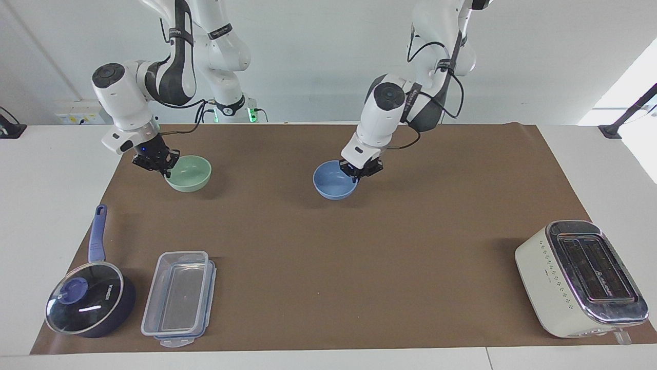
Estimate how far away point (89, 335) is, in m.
0.76
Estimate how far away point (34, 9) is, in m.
1.44
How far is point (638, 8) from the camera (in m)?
1.55
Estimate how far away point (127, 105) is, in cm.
69.4
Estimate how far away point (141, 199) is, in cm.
103.0
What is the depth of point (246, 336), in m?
0.80
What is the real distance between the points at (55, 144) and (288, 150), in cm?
85.1
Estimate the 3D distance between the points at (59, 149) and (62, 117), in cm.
97.5
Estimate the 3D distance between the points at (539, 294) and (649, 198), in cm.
66.4
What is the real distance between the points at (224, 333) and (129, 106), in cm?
58.9
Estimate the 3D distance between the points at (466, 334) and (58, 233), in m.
1.20
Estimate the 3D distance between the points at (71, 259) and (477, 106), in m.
2.15
